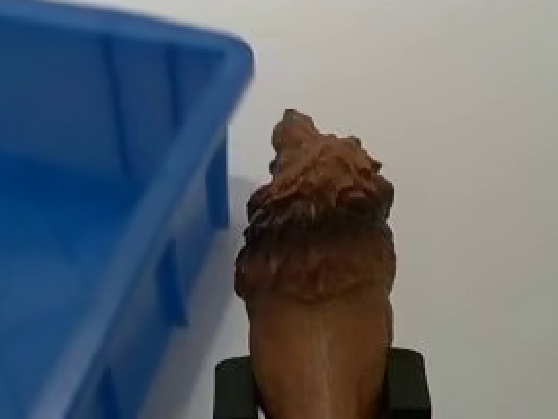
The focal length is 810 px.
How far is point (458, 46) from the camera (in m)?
0.405
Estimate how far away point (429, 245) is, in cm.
31.1
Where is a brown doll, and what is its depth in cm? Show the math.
Position in the image: (314, 265)
Edge pixels: (251, 325), (391, 333)
Size in the image = √((391 - 251)² + (333 - 325)²) = 140 px
Real size ≈ 2.8 cm
Distance = focal length × real size / size in the image = 810 × 2.8 / 140 = 16.2 cm
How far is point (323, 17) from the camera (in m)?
0.418
